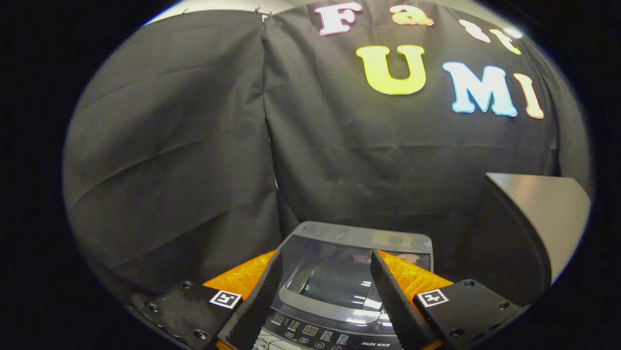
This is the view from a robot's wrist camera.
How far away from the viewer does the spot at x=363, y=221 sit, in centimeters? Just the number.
91.8
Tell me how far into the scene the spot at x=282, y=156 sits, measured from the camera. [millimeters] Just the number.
871
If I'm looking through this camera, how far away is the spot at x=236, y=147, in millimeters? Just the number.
740
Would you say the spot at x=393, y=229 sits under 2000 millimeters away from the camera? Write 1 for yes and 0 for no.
1
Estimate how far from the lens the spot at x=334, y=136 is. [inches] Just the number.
32.8
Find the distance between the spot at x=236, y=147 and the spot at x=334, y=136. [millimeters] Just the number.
445
